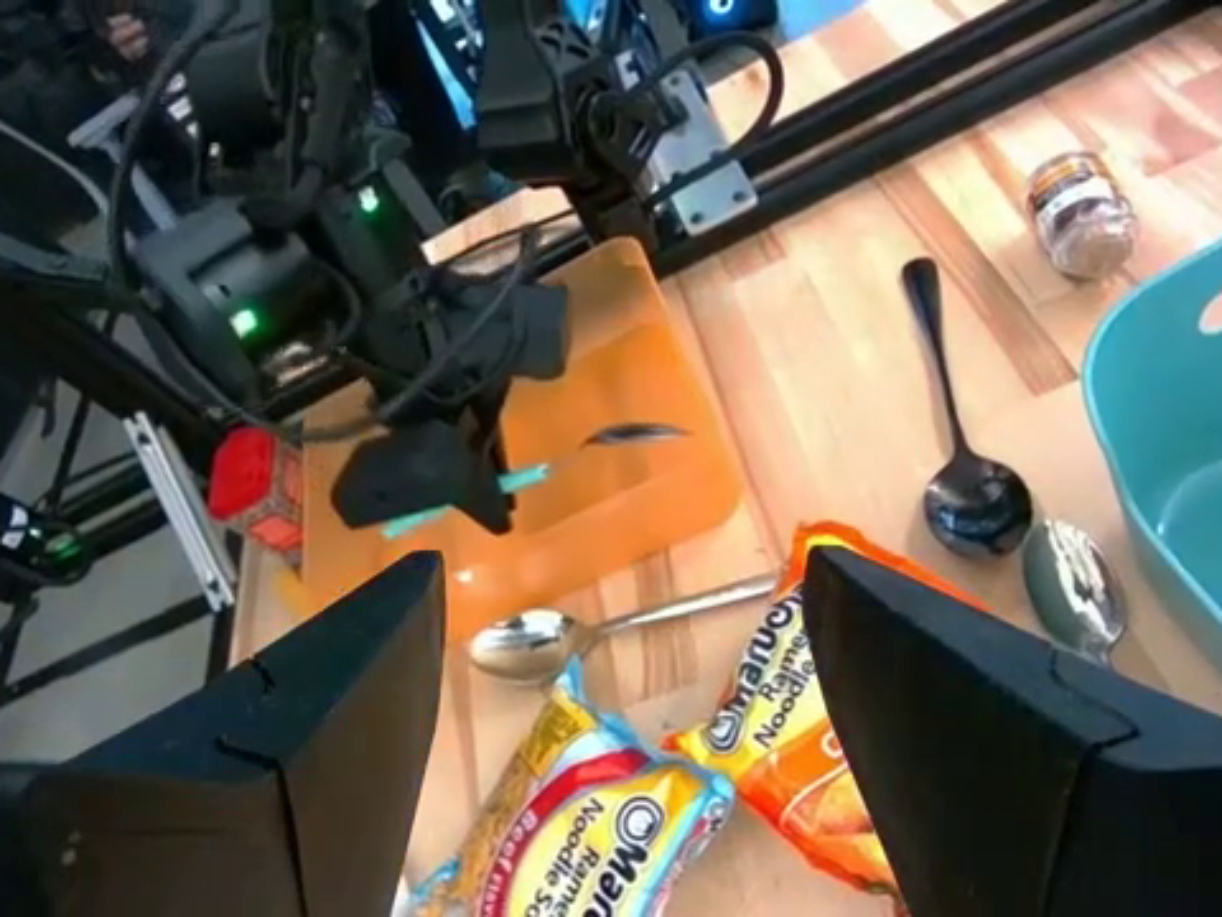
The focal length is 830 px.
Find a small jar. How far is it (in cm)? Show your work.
Pixel: (1085, 220)
Endpoints: (1054, 159), (1111, 273)
Span in pixels = √((1111 − 1054)² + (273 − 159)²) = 127 px
Physical span ≈ 6.5 cm
Distance from the camera = focal length × physical span ÷ span in pixels = 830 × 6.5 ÷ 127 = 42.5 cm
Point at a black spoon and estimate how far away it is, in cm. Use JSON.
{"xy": [978, 497], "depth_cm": 37.1}
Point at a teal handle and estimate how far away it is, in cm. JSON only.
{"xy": [520, 480], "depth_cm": 47.4}
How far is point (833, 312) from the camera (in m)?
0.492
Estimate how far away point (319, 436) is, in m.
0.489
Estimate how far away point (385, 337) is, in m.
0.388
